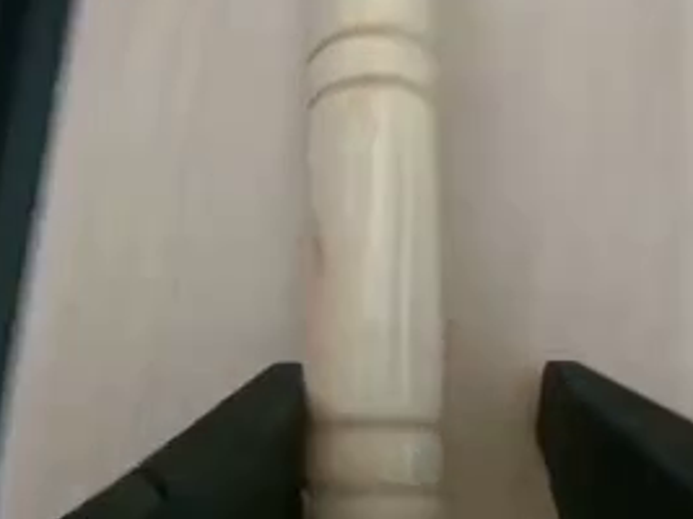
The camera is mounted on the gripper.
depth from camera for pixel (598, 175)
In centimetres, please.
11 centimetres
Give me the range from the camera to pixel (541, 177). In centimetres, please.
11 centimetres
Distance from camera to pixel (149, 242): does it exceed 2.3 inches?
Yes
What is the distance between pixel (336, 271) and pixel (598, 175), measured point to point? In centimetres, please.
4 centimetres
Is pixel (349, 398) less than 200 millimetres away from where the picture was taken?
Yes
